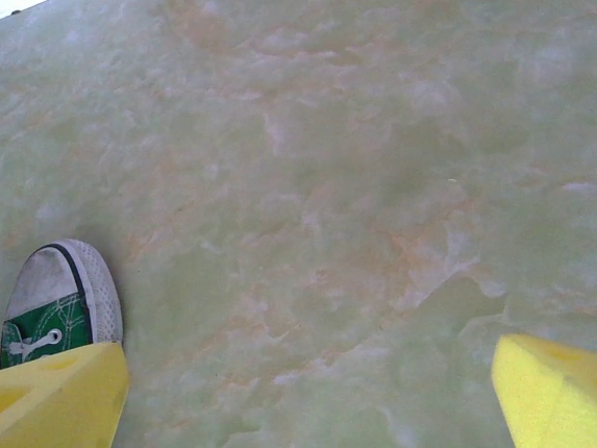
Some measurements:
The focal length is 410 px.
Still short of the white toe cap after the jaws advance 30 cm straight ahead?
=> no
Find the left/right offset of the white toe cap relative to the tips of the gripper. I need it in cm. Digits only. Positive means right.
=> -16.8
